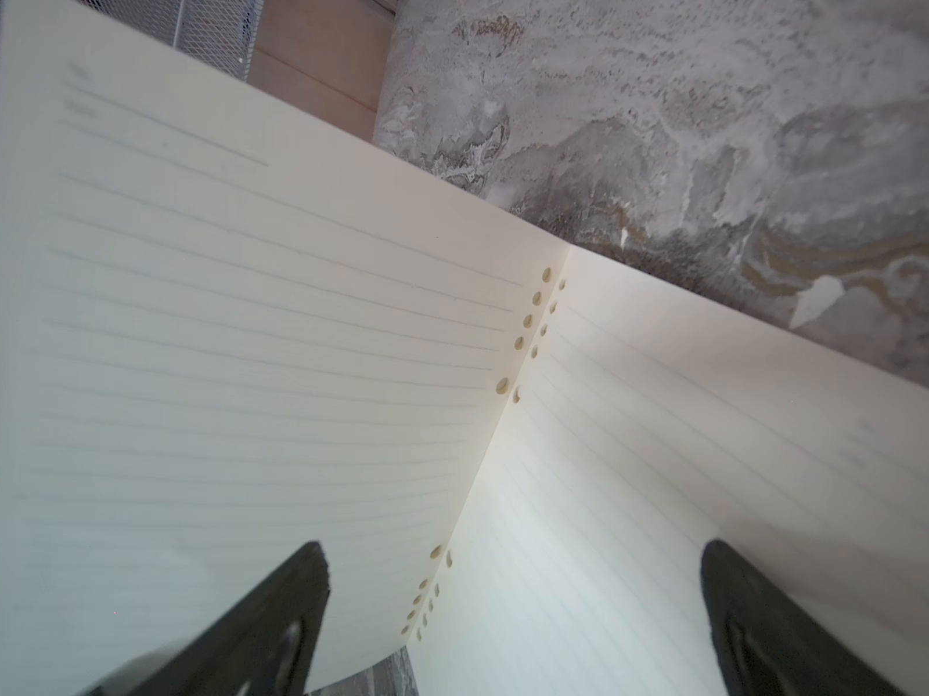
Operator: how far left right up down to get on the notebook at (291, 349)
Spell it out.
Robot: Seven centimetres left, three centimetres up.
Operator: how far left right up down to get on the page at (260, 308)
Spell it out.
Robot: Seven centimetres left, five centimetres up.
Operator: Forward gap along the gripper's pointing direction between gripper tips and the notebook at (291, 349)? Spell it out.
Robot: Four centimetres.
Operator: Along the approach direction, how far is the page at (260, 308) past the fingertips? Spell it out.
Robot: Four centimetres.
